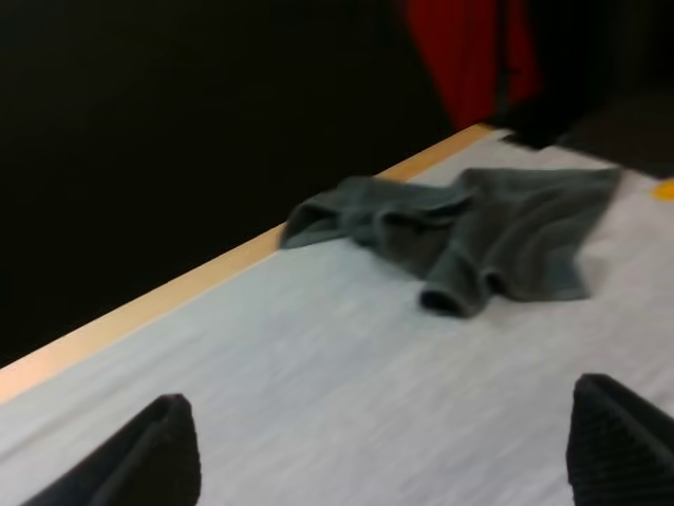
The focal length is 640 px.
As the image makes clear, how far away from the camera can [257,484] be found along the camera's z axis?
424mm

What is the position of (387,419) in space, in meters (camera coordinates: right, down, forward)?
(0.035, 0.116, 0.445)

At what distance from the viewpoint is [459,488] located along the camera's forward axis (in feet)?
1.270

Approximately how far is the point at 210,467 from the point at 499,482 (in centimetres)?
19.5

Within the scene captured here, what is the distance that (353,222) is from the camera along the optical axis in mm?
633

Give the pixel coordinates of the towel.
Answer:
[474, 231]

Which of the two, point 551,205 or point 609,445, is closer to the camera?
point 609,445

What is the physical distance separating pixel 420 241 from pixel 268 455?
9.77 inches

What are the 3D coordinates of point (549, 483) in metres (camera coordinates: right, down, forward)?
(0.125, 0.136, 0.377)

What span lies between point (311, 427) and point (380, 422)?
50mm

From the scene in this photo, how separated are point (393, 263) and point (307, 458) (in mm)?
222

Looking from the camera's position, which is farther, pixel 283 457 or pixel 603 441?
pixel 283 457

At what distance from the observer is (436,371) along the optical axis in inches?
18.68

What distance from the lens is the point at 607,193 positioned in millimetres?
582

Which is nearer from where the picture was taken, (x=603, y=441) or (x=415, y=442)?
(x=603, y=441)

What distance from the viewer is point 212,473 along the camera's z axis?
0.441 meters

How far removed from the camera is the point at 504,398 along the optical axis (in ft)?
1.432

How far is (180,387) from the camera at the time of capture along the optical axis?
1.743 ft
